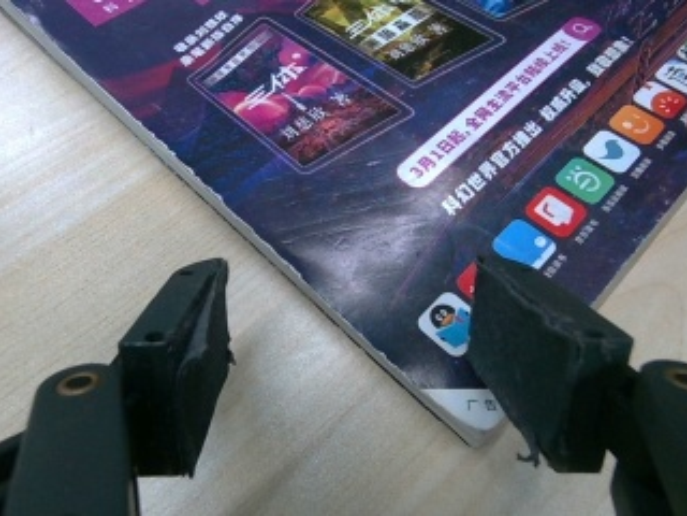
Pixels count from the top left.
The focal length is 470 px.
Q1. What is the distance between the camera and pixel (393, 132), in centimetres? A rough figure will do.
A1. 14 centimetres

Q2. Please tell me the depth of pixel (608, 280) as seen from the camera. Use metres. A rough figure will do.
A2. 0.12 metres

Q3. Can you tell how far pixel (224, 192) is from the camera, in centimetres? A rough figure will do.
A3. 13 centimetres

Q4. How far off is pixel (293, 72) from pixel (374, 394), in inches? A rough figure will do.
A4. 4 inches

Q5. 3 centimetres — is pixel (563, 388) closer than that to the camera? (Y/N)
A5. N

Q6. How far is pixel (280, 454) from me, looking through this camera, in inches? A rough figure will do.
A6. 4 inches

